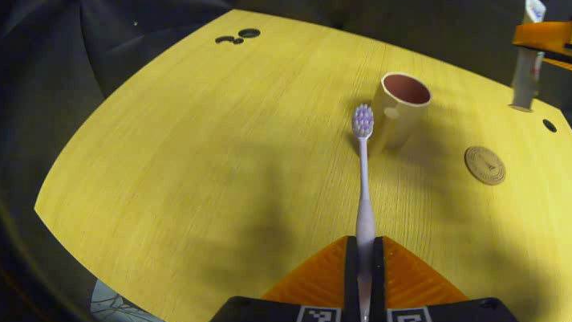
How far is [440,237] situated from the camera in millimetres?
270

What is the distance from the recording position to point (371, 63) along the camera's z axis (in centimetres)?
49.1

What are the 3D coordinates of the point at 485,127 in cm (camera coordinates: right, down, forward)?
(38.8, -6.7, 38.8)

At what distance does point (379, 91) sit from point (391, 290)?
0.948ft

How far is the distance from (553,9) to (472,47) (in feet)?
0.81

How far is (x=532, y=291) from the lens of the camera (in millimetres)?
195

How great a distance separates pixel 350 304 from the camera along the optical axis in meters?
0.08

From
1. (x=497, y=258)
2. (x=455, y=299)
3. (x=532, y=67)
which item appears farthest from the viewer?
(x=497, y=258)

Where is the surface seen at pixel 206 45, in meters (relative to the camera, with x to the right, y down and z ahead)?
(-0.195, -0.271, 0.500)

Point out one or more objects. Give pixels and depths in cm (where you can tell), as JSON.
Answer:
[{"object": "round coaster", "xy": [484, 165], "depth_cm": 33.4}, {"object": "cup", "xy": [400, 110], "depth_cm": 28.9}, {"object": "toothbrush", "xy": [363, 187]}, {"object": "desktop", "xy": [192, 154], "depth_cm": 33.6}]

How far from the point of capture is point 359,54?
511mm

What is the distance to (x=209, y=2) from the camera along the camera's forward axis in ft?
1.83

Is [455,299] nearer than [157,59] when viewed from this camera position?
Yes

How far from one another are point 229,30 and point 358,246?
0.60 meters

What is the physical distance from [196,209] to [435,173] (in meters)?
0.33

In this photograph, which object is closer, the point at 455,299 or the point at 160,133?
the point at 455,299

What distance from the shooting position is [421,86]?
1.013 feet

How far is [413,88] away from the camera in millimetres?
320
